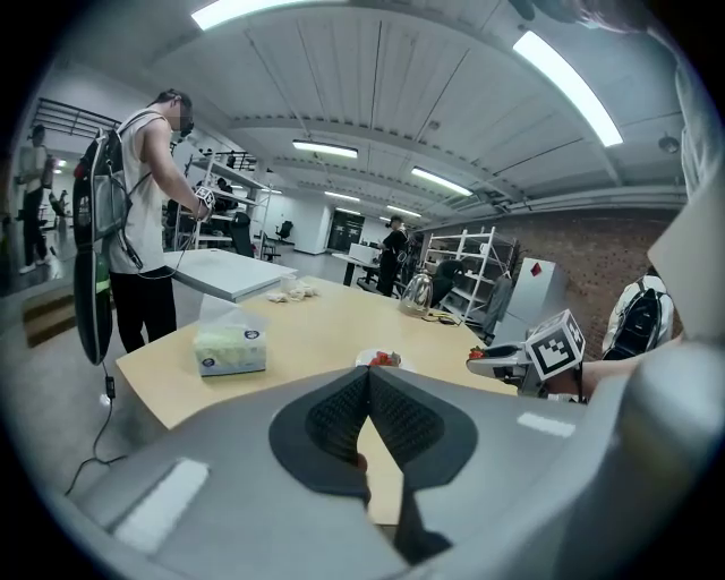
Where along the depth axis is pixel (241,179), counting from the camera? 2653 millimeters
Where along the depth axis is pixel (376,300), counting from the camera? 933 millimeters
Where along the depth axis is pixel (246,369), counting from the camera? 265 millimeters
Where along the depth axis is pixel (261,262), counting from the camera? 1048 millimeters
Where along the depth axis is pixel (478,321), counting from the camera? 2940 millimeters
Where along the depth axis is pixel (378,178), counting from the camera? 3921 millimeters
